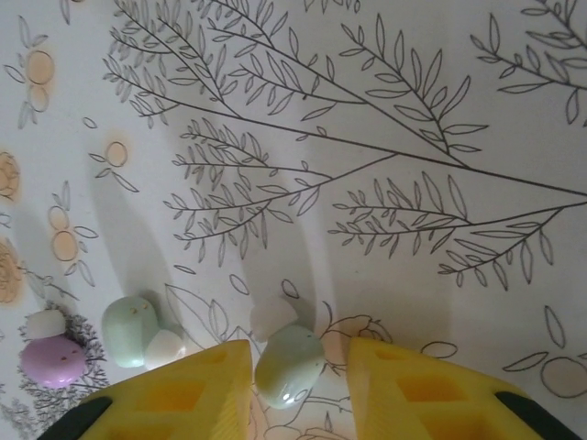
### Find out if the lilac earbud near (57,359) is farther than 200 millimeters from the camera
1: No
2: Yes
1

### For this image, determine the depth of the mint earbud near (289,362).
1: 49 millimeters
2: 87 millimeters
2

### Find the depth of pixel (255,311).
1: 51 millimeters
2: 102 millimeters
2

